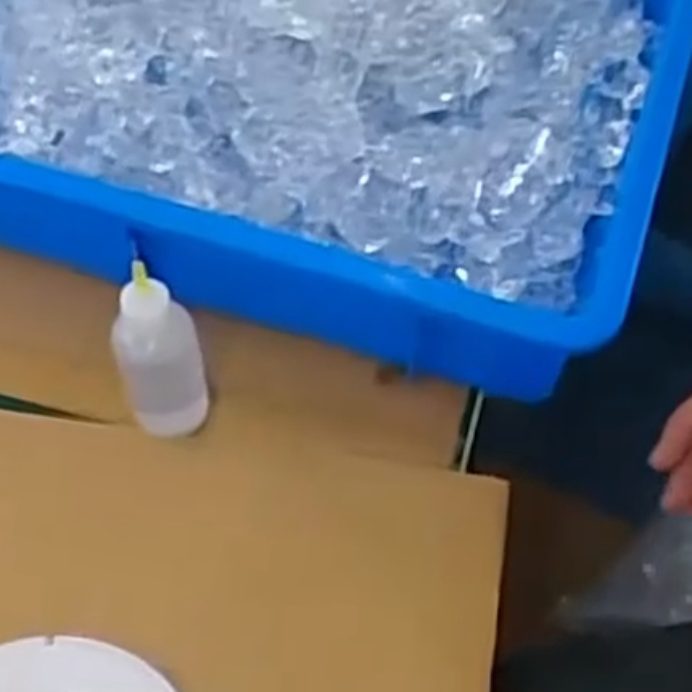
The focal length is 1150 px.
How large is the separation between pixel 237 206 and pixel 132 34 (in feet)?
0.317

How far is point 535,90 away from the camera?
1.708ft

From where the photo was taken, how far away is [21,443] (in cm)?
51.3

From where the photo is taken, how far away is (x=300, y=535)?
50.6cm

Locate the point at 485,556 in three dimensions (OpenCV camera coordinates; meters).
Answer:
(0.061, 0.092, 0.503)

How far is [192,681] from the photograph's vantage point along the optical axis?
48.8cm

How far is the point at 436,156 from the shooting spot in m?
0.505

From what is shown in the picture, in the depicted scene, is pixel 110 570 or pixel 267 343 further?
pixel 267 343

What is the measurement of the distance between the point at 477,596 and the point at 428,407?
8.8cm

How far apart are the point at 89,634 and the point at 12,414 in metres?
0.108

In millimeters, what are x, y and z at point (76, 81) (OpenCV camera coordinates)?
(-122, -120, 523)

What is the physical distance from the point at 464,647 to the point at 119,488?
16.6cm

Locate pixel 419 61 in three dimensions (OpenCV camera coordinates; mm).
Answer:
(34, -131, 529)

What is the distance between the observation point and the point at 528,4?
55.2 centimetres

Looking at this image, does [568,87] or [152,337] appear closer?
[152,337]

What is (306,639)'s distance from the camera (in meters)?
0.496

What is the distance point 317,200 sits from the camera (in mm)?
498

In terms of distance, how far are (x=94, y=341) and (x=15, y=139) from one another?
11.8 centimetres

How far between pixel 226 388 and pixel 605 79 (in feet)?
0.726

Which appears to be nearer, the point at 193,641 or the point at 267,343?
the point at 193,641

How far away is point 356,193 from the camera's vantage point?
49.9 cm
